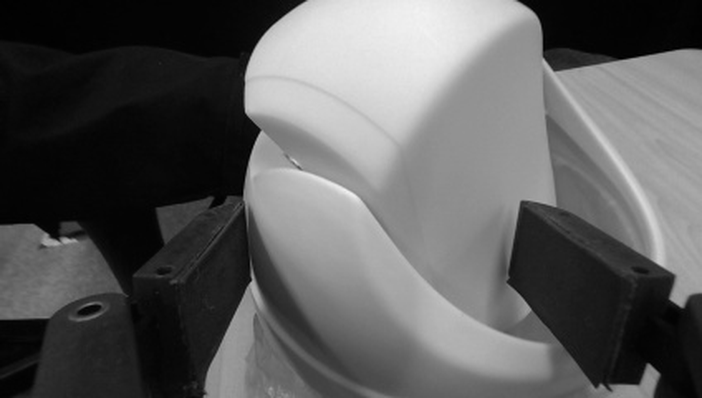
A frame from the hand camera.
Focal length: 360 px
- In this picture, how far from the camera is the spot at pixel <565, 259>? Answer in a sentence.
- It's 7.7 cm away.
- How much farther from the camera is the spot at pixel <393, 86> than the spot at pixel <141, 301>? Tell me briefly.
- 2.6 cm.
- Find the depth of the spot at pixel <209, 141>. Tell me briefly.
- Roughly 23.2 cm.
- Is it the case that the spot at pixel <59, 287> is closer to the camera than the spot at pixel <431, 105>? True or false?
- false
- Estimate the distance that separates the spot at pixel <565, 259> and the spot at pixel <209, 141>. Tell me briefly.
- Straight line: 21.3 cm.
